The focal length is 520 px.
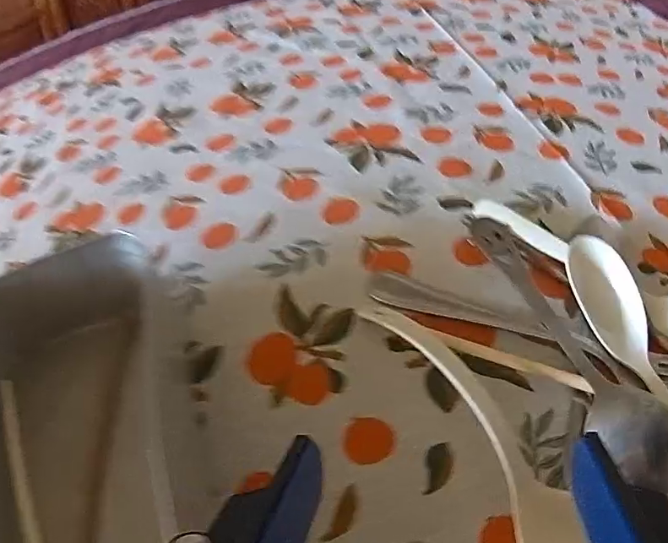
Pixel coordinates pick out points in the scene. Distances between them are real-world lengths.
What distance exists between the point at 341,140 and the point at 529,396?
0.697 ft

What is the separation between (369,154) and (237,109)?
13.0 centimetres

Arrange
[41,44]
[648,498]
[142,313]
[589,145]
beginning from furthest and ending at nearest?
[41,44] → [589,145] → [142,313] → [648,498]

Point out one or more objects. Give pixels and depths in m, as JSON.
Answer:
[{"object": "desk", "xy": [281, 120], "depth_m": 0.370}]

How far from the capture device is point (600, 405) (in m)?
0.18

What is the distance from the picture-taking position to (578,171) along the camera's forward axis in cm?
29.6

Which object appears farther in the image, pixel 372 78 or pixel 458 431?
pixel 372 78

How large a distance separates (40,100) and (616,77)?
589 mm

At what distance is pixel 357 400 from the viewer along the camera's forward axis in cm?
21.3

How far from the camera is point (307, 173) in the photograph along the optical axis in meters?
0.32

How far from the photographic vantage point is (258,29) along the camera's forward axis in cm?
51.2

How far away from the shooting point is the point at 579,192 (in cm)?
28.2

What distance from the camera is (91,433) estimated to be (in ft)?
0.71

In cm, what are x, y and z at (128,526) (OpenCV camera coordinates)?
(-9.1, 10.1, 18.7)

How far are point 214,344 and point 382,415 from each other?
89 millimetres

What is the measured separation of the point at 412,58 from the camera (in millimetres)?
420

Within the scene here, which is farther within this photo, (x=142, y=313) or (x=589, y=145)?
(x=589, y=145)

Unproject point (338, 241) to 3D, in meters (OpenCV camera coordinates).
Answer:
(0.002, -0.016, 0.278)
